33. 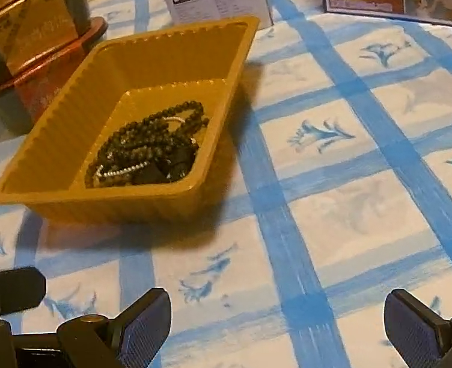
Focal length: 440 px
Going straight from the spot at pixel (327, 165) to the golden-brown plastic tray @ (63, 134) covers 27.3 centimeters.
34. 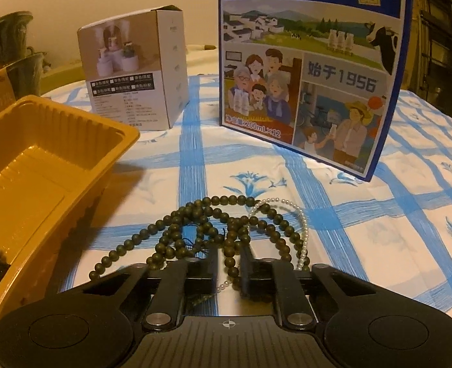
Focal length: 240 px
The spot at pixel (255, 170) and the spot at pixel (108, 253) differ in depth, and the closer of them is the spot at pixel (108, 253).
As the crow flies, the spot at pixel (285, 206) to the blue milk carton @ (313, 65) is 15.1 centimeters.
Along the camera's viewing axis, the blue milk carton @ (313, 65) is 22.2 centimeters out.
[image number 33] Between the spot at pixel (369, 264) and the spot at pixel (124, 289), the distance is 18.0 centimeters.
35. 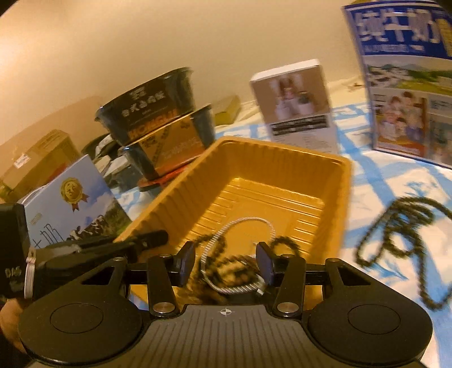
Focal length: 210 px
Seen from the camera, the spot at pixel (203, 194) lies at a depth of 30.7 centimeters.
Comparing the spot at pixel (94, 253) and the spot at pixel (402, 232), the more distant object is the spot at pixel (402, 232).
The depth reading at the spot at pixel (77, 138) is 102.1 centimeters.
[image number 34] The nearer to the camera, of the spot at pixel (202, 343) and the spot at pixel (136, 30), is the spot at pixel (202, 343).
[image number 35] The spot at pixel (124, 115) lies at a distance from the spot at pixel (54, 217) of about 21.2 centimeters.
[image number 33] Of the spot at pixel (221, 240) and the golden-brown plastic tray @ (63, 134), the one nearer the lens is the spot at pixel (221, 240).
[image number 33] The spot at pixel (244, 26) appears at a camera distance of 47.2 centimeters.
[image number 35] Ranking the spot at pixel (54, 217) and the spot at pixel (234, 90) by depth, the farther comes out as the spot at pixel (234, 90).
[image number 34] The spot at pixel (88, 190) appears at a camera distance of 16.9 centimeters.
